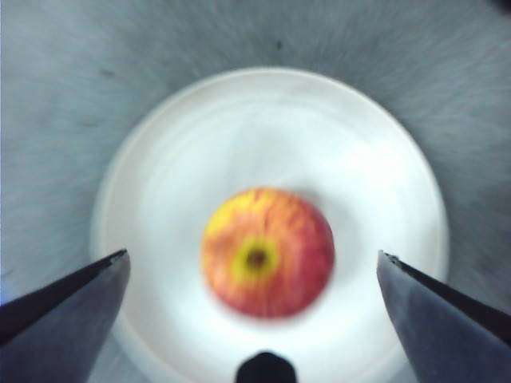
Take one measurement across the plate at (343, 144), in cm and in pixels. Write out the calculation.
Physical size ~ 17.9 cm
Edges: (270, 68), (270, 350)
Size in the image = 350 - 68 = 282 px
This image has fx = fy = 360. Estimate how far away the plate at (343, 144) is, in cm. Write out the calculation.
Distance from the camera = focal length * physical size / size in the image = 360 * 17.9 / 282 = 22.9 cm
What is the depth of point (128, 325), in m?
0.094
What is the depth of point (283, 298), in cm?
16.5
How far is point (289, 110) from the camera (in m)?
0.233
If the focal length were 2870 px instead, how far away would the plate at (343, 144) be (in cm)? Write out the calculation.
Distance from the camera = focal length * physical size / size in the image = 2870 * 17.9 / 282 = 182.2 cm
